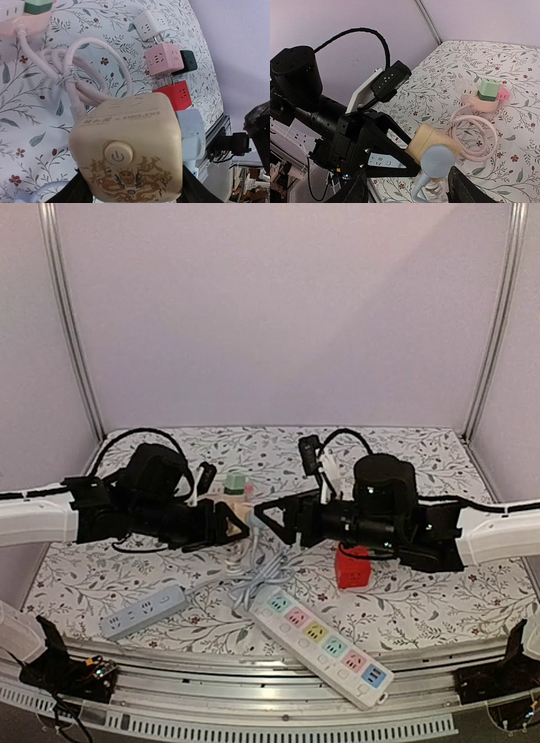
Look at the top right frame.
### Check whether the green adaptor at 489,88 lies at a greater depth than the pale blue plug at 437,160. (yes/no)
Yes.

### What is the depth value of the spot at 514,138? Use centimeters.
The depth is 24.8 centimeters.

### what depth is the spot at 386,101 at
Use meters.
I'd estimate 0.186 meters.

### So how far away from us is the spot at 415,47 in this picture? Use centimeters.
It's about 73.7 centimeters away.

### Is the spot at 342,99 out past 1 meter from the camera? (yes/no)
No.

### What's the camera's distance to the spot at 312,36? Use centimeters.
About 46.2 centimeters.

